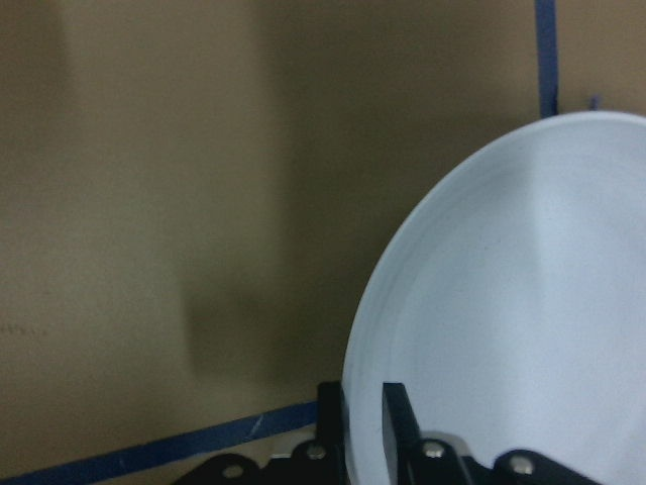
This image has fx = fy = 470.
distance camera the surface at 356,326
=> 16.1cm
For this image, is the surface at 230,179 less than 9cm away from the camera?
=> no
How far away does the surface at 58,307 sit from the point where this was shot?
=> 15.7cm
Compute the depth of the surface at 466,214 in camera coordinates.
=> 18.0cm
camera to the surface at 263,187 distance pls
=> 16.9cm
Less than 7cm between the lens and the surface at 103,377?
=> no
